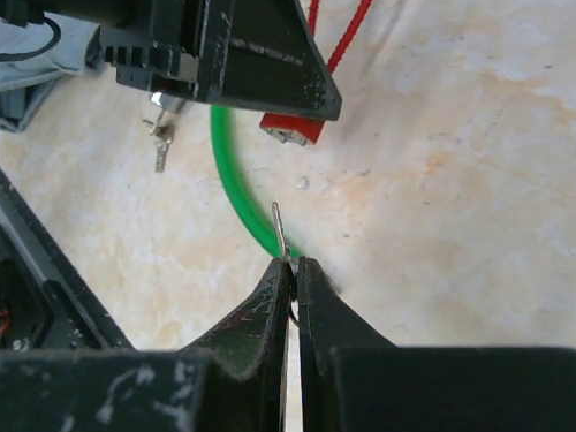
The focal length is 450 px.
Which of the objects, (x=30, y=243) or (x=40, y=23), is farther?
(x=30, y=243)

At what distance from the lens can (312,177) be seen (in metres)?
0.28

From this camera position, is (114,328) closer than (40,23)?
No

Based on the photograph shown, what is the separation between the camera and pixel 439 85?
9.47 inches

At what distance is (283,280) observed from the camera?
11.9 centimetres

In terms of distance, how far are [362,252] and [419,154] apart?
0.06m

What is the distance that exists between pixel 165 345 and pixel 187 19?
230mm

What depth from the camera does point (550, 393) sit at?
1.25 inches

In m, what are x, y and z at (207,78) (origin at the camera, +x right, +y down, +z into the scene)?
(-0.029, -0.049, 0.161)

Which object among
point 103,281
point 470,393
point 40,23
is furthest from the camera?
point 103,281

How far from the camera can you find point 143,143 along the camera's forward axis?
0.40 metres

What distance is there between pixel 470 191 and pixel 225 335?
0.17m

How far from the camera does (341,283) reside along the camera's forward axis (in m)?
0.25

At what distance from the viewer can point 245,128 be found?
0.32 meters

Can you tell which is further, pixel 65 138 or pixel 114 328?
pixel 65 138

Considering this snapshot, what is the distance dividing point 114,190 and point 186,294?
14.4 cm

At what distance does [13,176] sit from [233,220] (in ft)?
1.24

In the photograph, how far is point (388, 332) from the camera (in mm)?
225

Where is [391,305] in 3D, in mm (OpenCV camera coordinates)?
(52, 45, 227)

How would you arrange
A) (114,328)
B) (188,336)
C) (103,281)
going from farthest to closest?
1. (103,281)
2. (114,328)
3. (188,336)

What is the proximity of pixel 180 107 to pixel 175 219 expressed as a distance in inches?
3.82

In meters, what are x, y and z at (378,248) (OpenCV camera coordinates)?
(0.048, 0.017, 0.239)

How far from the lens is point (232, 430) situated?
41 millimetres
